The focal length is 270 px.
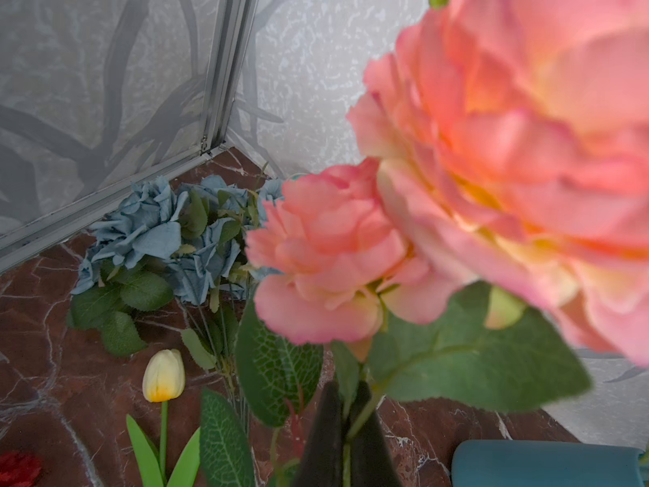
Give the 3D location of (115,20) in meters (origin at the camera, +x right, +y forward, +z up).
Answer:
(-0.207, 0.291, 0.208)

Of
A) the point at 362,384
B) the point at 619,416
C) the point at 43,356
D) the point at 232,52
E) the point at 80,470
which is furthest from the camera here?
the point at 619,416

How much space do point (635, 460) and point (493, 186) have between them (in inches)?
14.98

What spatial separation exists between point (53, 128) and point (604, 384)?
91.0cm

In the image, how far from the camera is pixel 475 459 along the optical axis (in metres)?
0.355

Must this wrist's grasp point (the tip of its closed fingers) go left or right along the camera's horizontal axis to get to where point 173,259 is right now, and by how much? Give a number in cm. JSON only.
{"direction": "left", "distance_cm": 16.6}

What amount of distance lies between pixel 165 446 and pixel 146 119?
0.379 meters

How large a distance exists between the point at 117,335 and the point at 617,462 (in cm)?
49.1

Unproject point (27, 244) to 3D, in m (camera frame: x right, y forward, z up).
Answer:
(-0.340, 0.345, -0.001)

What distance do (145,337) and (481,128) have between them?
1.169ft

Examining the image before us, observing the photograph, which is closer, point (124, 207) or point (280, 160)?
point (124, 207)

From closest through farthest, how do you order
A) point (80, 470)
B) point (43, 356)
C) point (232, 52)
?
point (80, 470) < point (43, 356) < point (232, 52)

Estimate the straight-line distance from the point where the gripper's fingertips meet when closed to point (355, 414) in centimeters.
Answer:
2.0

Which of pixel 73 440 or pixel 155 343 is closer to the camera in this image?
pixel 73 440

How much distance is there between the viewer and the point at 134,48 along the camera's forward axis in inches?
12.80

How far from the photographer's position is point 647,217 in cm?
3.7

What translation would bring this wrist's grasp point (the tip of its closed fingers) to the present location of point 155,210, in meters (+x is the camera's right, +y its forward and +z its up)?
(-0.165, 0.175, 0.079)

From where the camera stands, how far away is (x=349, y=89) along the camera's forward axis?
0.387 m

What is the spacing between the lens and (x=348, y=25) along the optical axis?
0.343 m

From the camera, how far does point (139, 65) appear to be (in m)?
0.343

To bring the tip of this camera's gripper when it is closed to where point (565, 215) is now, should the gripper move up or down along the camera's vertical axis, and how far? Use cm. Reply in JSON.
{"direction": "up", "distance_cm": 5.4}

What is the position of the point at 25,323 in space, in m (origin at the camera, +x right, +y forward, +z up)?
(-0.272, 0.275, -0.069)

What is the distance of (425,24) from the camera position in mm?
53

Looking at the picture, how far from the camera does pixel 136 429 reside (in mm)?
266

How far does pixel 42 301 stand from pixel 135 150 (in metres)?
0.226

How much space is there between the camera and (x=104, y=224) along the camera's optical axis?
0.846ft

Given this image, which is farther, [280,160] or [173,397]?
[280,160]
